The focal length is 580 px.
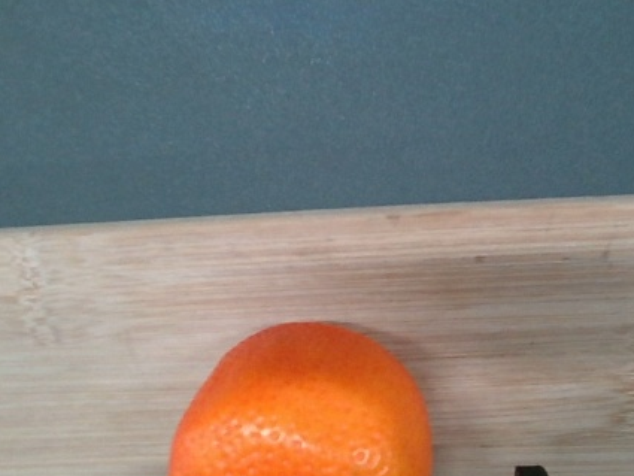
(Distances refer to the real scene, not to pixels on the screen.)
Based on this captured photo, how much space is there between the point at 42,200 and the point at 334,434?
0.124m

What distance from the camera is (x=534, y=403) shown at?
16.3 centimetres

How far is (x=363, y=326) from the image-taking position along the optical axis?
16.9 centimetres

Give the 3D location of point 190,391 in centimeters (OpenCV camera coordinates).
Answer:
(-3.9, 4.8, 18.1)

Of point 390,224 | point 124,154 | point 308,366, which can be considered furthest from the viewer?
point 124,154

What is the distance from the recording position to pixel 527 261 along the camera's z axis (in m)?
0.158

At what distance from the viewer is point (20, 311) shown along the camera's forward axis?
0.186 metres

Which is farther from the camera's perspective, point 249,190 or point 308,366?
point 249,190

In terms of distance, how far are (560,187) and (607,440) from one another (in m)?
0.078

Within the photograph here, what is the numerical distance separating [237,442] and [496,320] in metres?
0.080

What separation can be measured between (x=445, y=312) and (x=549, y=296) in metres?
0.030

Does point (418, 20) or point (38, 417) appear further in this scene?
point (38, 417)

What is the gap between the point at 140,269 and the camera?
0.178 m

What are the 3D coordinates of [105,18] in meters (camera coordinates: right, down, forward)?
(-0.061, -0.063, 0.182)

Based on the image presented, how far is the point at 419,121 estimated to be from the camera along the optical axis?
17.1 cm

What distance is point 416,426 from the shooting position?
0.464ft

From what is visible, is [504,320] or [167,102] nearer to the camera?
[504,320]

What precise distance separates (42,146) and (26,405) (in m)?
0.081

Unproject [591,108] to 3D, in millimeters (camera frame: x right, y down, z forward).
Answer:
(79, -38, 162)

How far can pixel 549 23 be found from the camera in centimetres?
16.1

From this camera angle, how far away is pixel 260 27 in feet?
0.573

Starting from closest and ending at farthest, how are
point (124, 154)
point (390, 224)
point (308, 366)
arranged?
point (308, 366)
point (390, 224)
point (124, 154)

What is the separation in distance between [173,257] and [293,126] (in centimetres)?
5.2
